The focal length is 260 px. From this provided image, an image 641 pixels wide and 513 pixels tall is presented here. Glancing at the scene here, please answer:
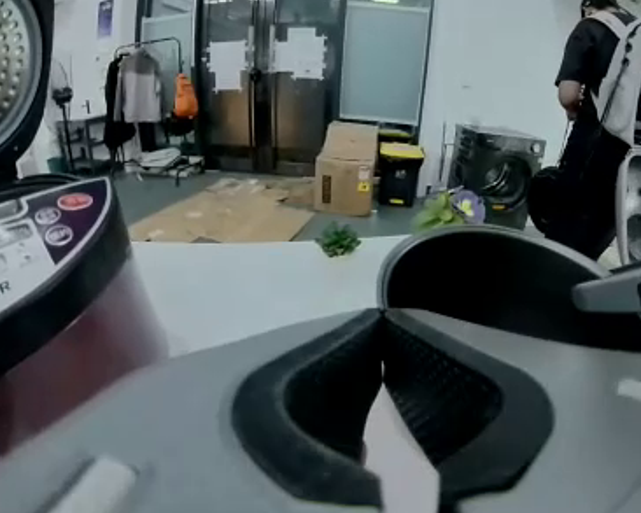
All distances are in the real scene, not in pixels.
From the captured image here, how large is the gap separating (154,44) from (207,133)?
124.8 cm

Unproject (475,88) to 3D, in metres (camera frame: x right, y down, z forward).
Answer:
(1.433, -1.537, 1.847)

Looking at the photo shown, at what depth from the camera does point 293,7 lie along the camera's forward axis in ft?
6.444

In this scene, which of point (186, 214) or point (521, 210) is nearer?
point (521, 210)

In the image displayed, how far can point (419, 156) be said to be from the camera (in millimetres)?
2071

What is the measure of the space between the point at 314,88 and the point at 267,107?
1.913 ft

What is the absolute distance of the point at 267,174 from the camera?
10.056 ft

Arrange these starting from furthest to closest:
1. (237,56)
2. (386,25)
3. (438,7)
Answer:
(237,56) → (386,25) → (438,7)

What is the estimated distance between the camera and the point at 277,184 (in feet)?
9.150

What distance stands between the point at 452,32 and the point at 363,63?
0.971 m

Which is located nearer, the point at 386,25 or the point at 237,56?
the point at 386,25

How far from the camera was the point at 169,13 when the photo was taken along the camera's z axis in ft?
7.271

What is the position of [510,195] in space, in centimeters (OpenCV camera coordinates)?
(145.6, -40.9, 166.8)

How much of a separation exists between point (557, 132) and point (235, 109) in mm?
3629

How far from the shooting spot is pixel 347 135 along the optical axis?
223.2 centimetres

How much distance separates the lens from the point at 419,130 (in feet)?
7.874

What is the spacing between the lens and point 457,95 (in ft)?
6.334

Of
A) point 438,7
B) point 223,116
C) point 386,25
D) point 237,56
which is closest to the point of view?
point 438,7

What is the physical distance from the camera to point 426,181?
97.56 inches

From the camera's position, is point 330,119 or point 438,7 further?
point 330,119

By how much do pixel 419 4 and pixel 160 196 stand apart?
10.731 feet

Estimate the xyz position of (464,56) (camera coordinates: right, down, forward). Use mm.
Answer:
(1285, -1790, 1705)

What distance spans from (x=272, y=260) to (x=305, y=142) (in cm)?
264.7
